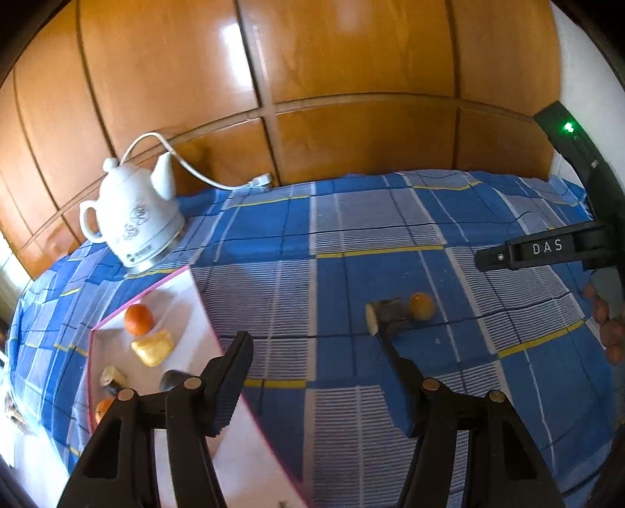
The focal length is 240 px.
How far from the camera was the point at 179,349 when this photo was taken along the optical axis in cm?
21.8

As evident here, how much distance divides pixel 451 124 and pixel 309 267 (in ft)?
1.39

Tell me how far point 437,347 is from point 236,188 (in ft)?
1.29

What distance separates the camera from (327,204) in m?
0.37

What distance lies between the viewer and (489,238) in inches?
10.56

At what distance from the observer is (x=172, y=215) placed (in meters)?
0.35

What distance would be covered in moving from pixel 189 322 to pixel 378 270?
0.22 metres

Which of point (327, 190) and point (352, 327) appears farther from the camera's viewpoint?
point (327, 190)

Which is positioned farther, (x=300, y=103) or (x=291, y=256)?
(x=300, y=103)

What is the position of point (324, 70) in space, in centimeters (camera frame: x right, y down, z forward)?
(2.3, -34.9, 30.6)

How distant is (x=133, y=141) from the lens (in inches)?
14.28

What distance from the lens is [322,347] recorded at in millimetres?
208

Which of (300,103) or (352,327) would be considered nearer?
(352,327)

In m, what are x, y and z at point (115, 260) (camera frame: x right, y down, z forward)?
(-0.405, -0.025, 0.377)

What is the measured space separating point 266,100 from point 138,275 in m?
0.38

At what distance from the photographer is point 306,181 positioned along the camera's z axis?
47.2cm

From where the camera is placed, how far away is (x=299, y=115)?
14.60 inches
